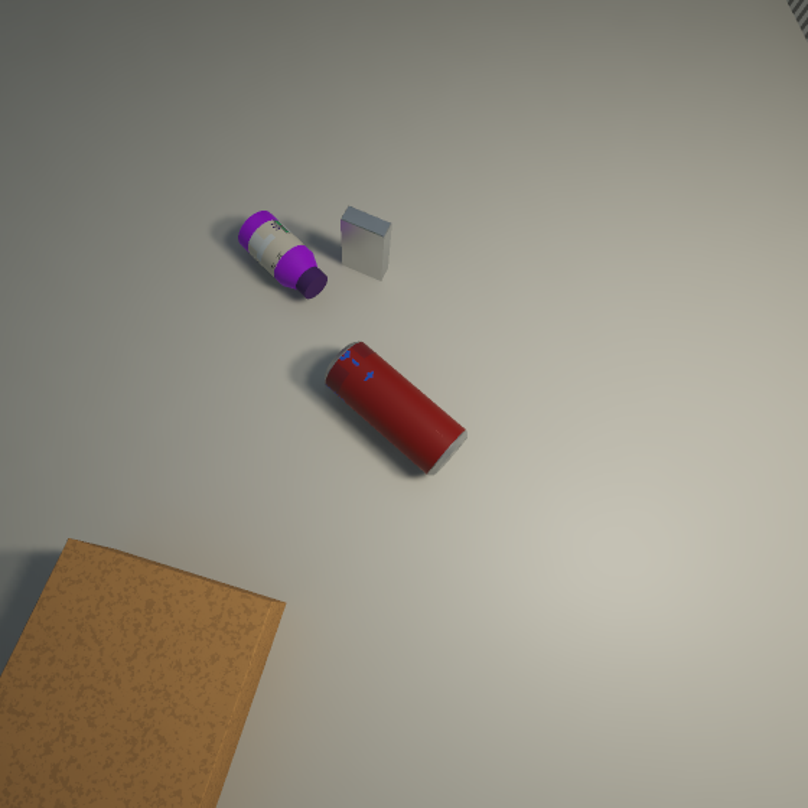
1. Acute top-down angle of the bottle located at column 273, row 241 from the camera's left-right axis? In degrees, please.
Roughly 45°
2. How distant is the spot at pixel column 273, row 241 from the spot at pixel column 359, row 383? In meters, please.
Roughly 0.170 m
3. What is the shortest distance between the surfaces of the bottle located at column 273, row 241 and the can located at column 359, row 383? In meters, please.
Roughly 0.075 m
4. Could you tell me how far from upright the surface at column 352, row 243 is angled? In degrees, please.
Roughly 0°
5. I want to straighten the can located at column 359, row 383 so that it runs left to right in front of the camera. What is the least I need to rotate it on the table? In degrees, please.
Roughly 42°
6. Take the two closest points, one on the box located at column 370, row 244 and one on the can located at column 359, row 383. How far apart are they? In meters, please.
Roughly 0.087 m
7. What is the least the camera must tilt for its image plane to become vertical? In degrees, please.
Roughly 70°
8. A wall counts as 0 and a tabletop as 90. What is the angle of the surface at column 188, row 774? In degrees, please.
Roughly 90°
